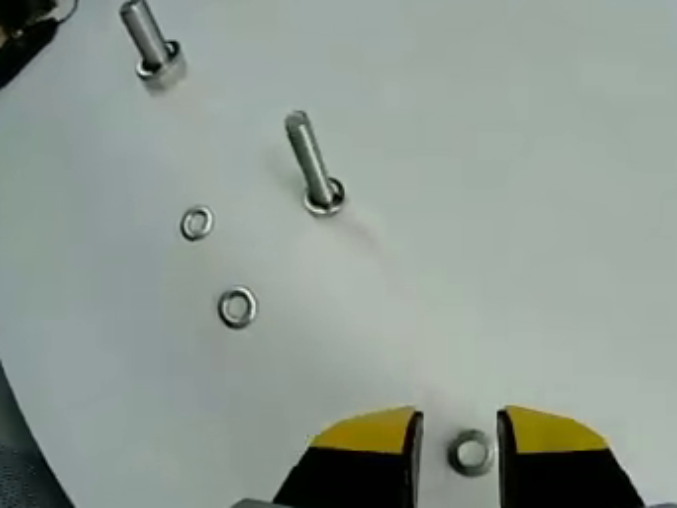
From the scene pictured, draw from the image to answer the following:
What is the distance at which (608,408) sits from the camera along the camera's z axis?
0.453ft

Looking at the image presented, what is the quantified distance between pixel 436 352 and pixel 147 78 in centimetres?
25.1

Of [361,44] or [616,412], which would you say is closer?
[616,412]

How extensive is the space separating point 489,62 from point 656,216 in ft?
0.437

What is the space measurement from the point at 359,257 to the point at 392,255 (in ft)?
0.049

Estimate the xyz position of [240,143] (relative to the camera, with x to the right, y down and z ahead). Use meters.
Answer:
(-0.057, -0.060, 0.226)

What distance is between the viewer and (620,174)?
176 mm

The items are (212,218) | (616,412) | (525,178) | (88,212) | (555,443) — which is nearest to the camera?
(555,443)

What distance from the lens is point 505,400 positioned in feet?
0.492

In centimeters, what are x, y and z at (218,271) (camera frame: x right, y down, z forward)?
(-5.8, 0.9, 19.6)

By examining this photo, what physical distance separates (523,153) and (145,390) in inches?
8.72

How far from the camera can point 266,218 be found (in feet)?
0.665

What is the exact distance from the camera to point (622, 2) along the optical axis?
23.1cm

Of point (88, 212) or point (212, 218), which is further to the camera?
point (88, 212)

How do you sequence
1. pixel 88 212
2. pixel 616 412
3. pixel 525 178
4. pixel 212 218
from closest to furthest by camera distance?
pixel 616 412 < pixel 525 178 < pixel 212 218 < pixel 88 212

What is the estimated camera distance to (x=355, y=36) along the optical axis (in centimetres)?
24.7

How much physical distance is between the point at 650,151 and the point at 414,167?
134mm

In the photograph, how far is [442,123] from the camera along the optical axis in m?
0.207

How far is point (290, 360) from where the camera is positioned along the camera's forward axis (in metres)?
0.174

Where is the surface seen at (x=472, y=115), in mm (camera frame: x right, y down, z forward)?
(69, -74, 206)

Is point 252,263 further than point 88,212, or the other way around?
point 88,212

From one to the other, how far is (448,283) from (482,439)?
0.067 metres

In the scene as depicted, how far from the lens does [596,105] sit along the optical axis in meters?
0.195
